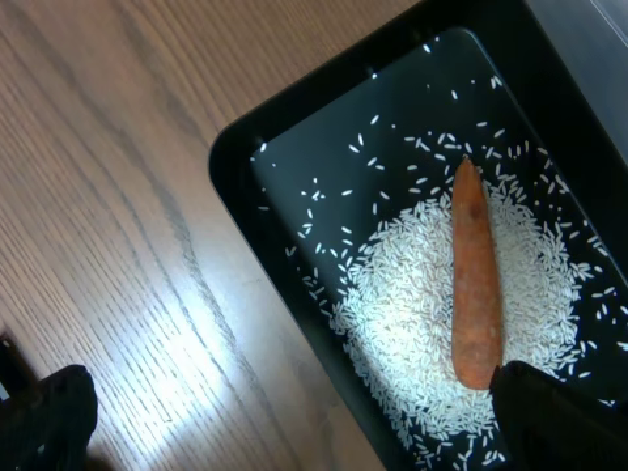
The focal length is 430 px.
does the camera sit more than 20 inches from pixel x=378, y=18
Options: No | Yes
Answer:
No
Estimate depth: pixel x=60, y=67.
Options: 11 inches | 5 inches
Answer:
11 inches
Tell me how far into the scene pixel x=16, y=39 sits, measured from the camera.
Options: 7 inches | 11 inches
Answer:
11 inches
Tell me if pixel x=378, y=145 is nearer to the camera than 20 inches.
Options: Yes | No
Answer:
Yes
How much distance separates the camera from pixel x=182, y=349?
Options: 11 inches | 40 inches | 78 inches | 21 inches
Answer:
11 inches
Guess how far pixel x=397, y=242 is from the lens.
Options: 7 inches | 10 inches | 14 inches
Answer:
10 inches
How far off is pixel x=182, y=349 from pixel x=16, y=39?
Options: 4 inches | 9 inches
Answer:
9 inches
